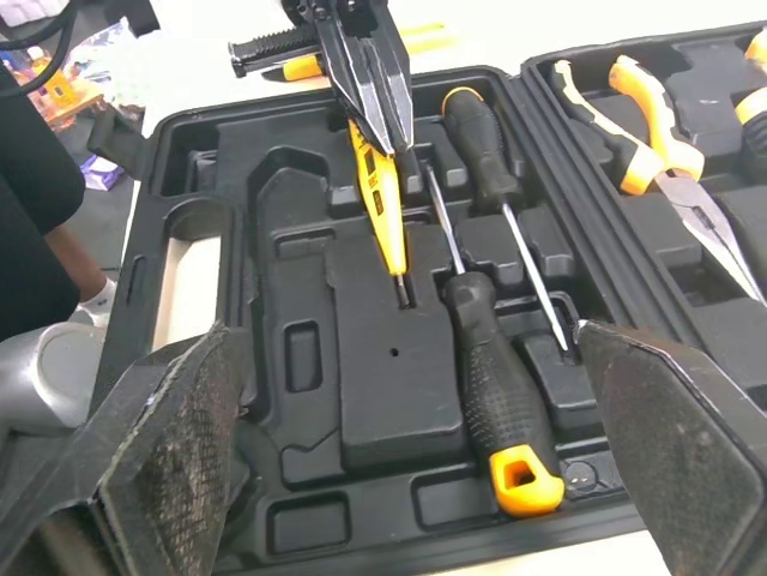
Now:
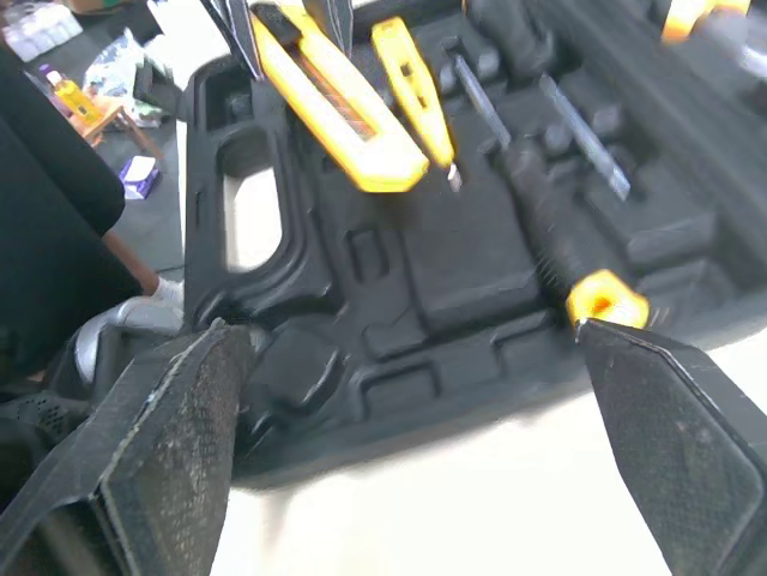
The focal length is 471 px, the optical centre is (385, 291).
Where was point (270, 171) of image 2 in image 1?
[219, 246]
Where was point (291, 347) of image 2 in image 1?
hidden
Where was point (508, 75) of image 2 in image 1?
[473, 197]
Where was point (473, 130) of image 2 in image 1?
[429, 246]
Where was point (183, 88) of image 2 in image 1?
[147, 136]
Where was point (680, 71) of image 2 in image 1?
[629, 235]
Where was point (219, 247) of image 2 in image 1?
[148, 324]
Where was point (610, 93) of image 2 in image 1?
[563, 240]
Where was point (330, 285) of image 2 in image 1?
[255, 394]
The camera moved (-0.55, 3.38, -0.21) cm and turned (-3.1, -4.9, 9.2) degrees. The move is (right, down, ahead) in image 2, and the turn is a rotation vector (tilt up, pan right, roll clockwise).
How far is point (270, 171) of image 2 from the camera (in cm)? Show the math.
Same point in image 1: (219, 246)
Lens distortion: small
Corrected for the turn = (219, 246) rotated by (3.1, 4.9, -9.2) degrees = (255, 245)
Shift in y = 245 - 171 = 74 px
Pixels from centre = 245 - 291 = -46 px
Depth = (focal length × move down - pixels from centre × move ahead) / shift = (471 × 3.38 - (-46) × (-0.21)) / 74 = (1591.98 - 9.66) / 74 = 1582.32 / 74 = 21.4 cm
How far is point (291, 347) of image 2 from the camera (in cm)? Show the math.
Same point in image 1: hidden, so can't triangulate
Estimated depth ≈ 15.8 cm
